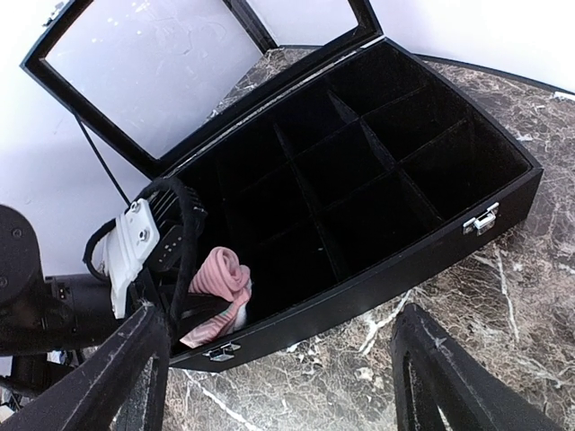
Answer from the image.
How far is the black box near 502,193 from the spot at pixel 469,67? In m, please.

0.250 m

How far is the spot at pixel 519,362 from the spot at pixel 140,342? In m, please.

0.260 m

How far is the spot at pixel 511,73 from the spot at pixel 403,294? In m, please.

0.325 m

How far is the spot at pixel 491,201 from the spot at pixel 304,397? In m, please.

0.226 m

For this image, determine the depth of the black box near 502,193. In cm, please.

17.2 cm

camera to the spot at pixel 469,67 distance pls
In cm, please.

31.8 cm

